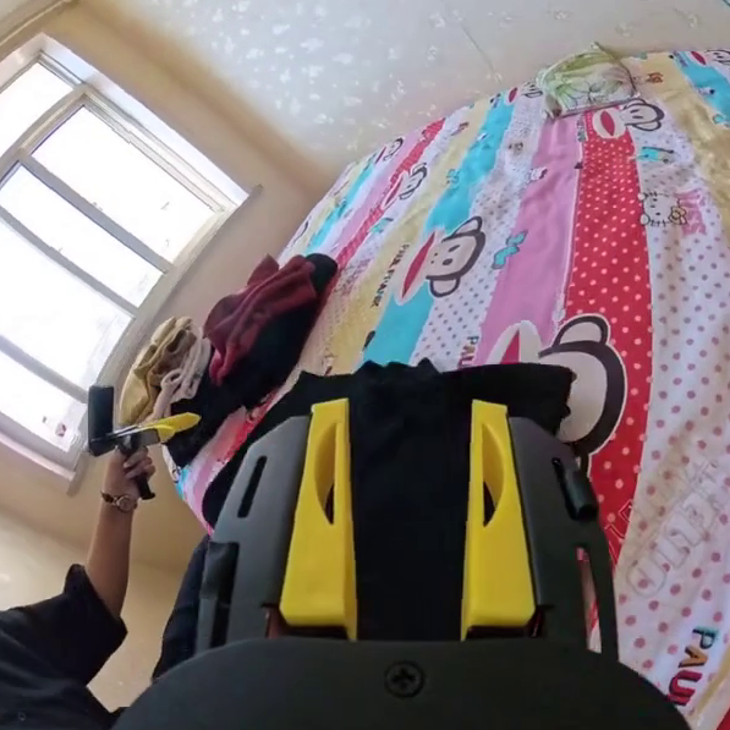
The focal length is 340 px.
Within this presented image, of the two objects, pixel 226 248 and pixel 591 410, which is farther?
pixel 226 248

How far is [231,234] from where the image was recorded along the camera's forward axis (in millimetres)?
1578

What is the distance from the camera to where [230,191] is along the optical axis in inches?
63.63

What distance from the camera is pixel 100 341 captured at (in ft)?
4.602

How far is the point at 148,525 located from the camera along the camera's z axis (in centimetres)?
138.6

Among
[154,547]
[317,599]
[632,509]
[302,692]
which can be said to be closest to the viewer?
[302,692]

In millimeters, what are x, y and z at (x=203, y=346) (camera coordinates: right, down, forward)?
(-422, -57, 849)

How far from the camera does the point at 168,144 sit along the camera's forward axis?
1412mm

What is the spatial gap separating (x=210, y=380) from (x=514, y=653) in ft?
2.762

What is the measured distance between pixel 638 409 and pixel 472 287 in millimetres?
296

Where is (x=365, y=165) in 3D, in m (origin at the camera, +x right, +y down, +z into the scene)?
(-0.016, -0.860, 1.359)

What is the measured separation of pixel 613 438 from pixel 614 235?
264 millimetres

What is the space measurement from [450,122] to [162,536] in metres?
2.169

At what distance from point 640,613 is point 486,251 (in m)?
0.497

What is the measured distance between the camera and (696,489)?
161mm

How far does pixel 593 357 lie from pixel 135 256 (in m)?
1.898

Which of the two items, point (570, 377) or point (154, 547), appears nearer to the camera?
point (570, 377)

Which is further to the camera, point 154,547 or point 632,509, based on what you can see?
point 154,547

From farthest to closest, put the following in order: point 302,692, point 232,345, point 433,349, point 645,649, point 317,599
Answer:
point 232,345, point 433,349, point 645,649, point 317,599, point 302,692

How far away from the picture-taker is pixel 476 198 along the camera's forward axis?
605mm

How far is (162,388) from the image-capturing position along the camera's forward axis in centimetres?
69.6

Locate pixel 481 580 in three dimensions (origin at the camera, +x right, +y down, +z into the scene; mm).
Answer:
(23, 43, 56)

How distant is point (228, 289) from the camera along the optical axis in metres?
1.598
